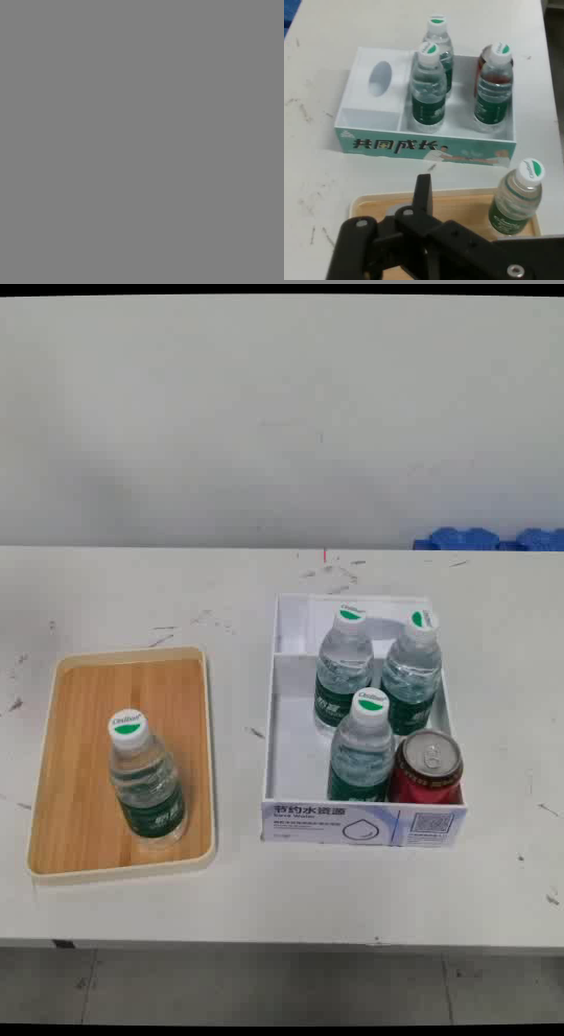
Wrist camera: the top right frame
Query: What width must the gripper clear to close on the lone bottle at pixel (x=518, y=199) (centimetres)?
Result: It's about 5.7 cm across.
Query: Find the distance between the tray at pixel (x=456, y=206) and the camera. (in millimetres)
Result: 581 mm, roughly.
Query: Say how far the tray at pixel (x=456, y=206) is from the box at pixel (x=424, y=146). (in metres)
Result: Roughly 0.114 m.
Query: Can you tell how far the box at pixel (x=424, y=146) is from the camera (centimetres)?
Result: Looks like 59.9 cm.
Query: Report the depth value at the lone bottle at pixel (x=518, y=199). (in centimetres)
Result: Roughly 44.8 cm from the viewpoint.
